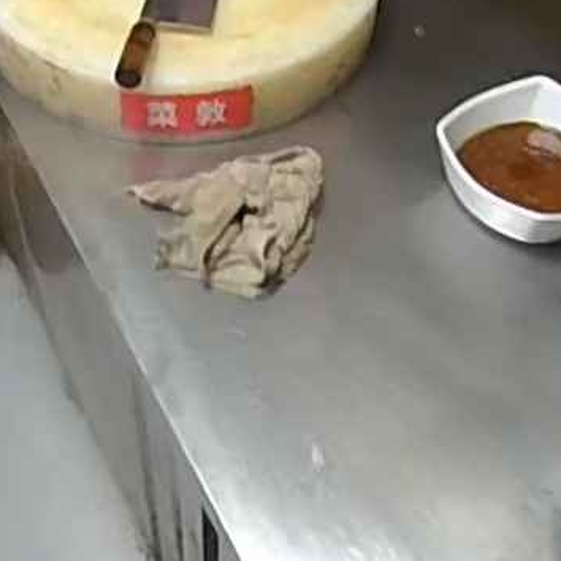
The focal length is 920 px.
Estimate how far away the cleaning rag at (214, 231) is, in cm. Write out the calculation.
Endpoints: (128, 192), (323, 192)
Physical size ≈ 19.3 cm
Size in pixels = 323 - 128 = 195 px
Depth = focal length × physical size / size in pixels = 920 × 19.3 / 195 = 91.1 cm
